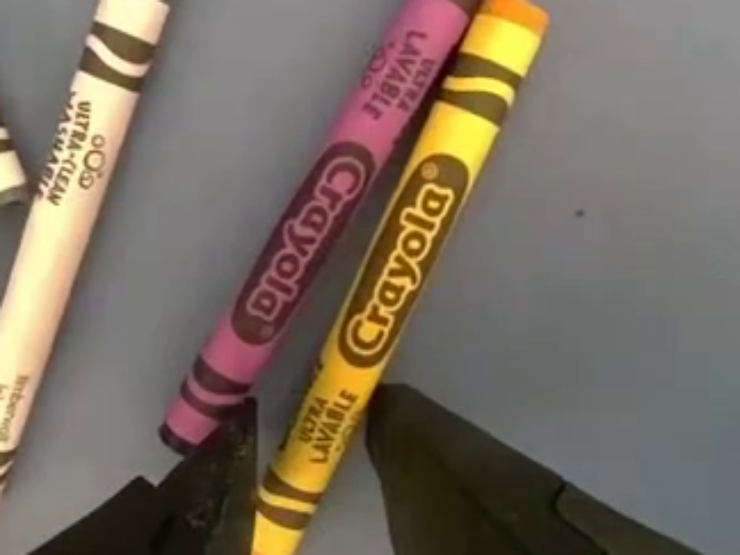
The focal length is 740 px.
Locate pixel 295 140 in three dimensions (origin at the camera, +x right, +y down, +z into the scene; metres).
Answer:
(-0.010, -0.018, 0.098)

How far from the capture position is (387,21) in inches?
3.79

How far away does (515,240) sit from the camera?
4.10 inches

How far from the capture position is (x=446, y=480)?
8.4 centimetres

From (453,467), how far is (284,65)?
5.4 centimetres

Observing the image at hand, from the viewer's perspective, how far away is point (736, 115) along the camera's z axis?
4.07 inches

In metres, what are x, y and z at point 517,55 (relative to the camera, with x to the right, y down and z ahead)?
(0.017, -0.026, 0.092)

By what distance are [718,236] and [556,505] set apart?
0.170 ft

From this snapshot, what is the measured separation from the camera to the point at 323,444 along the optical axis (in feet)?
0.328

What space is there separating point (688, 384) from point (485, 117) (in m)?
0.049

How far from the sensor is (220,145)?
97 millimetres

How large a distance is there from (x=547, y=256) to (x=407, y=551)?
43mm

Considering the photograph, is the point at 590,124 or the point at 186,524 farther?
the point at 590,124

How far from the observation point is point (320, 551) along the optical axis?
0.367 ft

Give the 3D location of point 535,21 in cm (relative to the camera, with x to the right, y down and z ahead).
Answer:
(1.9, -3.0, 9.2)

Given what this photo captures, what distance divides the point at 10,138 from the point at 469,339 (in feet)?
0.224

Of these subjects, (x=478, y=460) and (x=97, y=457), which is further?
(x=97, y=457)

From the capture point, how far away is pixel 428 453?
0.089 meters

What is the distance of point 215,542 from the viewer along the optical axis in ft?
0.203

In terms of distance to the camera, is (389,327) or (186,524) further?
(389,327)

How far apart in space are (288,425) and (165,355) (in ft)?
0.068
